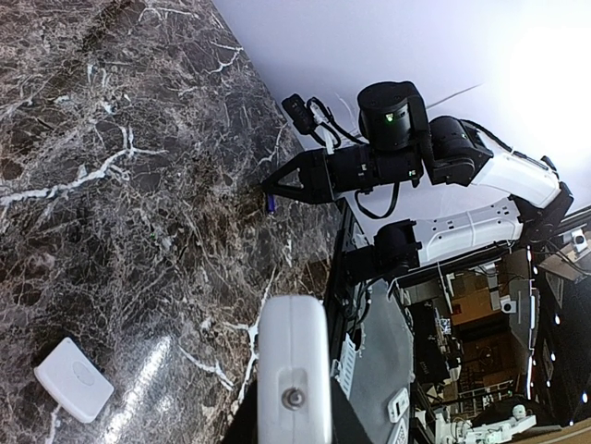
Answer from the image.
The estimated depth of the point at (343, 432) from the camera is 0.062 meters.
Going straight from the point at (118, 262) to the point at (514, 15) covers 0.767 meters.
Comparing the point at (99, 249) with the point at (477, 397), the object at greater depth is the point at (477, 397).
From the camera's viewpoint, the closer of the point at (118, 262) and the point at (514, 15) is the point at (118, 262).
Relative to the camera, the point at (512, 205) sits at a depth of 0.444 meters.
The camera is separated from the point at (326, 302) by 0.498 meters.
